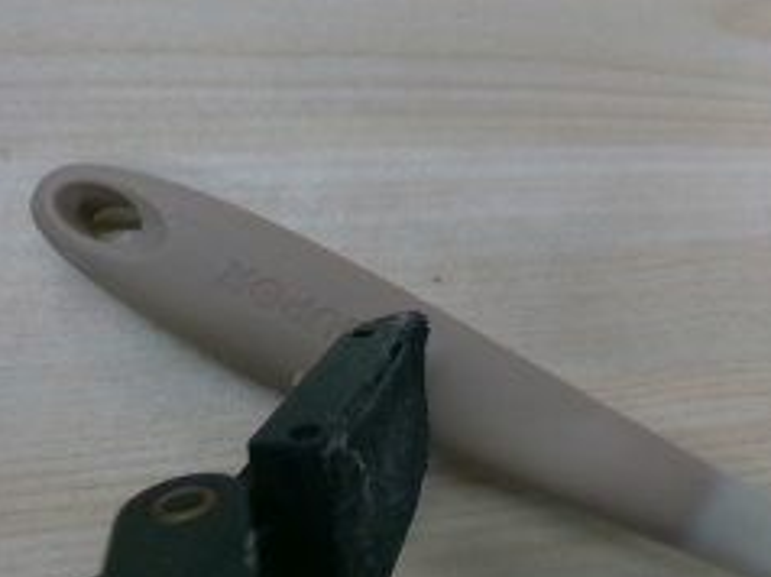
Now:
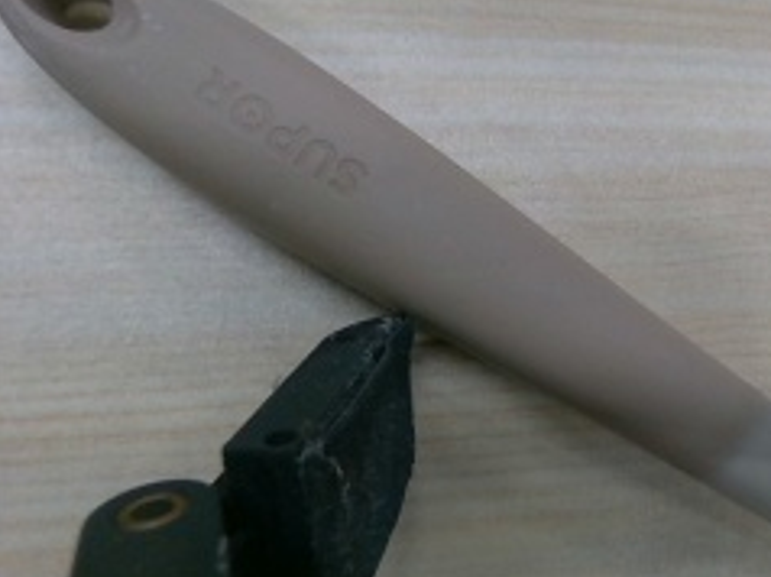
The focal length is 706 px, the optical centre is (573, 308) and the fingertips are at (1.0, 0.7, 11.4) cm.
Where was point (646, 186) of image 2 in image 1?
[625, 261]
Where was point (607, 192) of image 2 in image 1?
[593, 268]
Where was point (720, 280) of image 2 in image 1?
[691, 335]
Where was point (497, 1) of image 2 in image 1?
[494, 118]
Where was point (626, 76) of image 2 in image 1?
[603, 172]
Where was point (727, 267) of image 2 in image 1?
[696, 324]
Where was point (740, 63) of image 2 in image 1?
[693, 157]
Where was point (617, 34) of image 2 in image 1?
[593, 139]
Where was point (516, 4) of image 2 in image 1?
[510, 119]
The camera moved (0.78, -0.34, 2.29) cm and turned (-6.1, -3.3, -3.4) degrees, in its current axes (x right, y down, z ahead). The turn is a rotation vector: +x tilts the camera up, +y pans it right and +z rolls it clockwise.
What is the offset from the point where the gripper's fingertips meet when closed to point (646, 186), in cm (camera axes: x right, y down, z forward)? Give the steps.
In image 1: (625, 261)
Lens distortion: small
Corrected for the turn = (625, 261) rotated by (6.1, 3.3, 3.4) degrees = (672, 189)
Disparity in x = 672 - 646 = 26 px
Pixels from centre = 672 - 573 = 99 px
Depth = (focal length * move right - pixels from centre * move ahead) / disparity = (706 * 0.78 - 99 * 2.29) / 26 = (550.68 - 226.71) / 26 = 323.97 / 26 = 12.5 cm
Right of the camera = (x - centre x) * depth / focal length = (646 - 573) * 12.5 / 706 = 1.3 cm
Down from the camera = (y - centre y) * depth / focal length = (186 - 308) * 12.5 / 706 = -2.2 cm
Offset = (right, down, depth) - fingertips = (1.3, -2.2, 12.5) - (1.0, 0.7, 11.4) = (0.3, -2.9, 1.1) cm
If I closed now, would that point be between the fingertips? no
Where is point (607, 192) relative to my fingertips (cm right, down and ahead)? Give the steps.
In image 1: (593, 268)
Lens distortion: small
Corrected for the turn = (593, 268) rotated by (6.1, 3.3, 3.4) degrees = (639, 194)
Disparity in x = 639 - 607 = 32 px
Pixels from centre = 639 - 573 = 66 px
Depth = (focal length * move right - pixels from centre * move ahead) / disparity = (706 * 0.78 - 66 * 2.29) / 32 = (550.68 - 151.14) / 32 = 399.54 / 32 = 12.5 cm
Right of the camera = (x - centre x) * depth / focal length = (607 - 573) * 12.5 / 706 = 0.6 cm
Down from the camera = (y - centre y) * depth / focal length = (192 - 308) * 12.5 / 706 = -2.1 cm
Offset = (right, down, depth) - fingertips = (0.6, -2.1, 12.5) - (1.0, 0.7, 11.4) = (-0.4, -2.8, 1.1) cm
If I closed now, would that point be between the fingertips? no
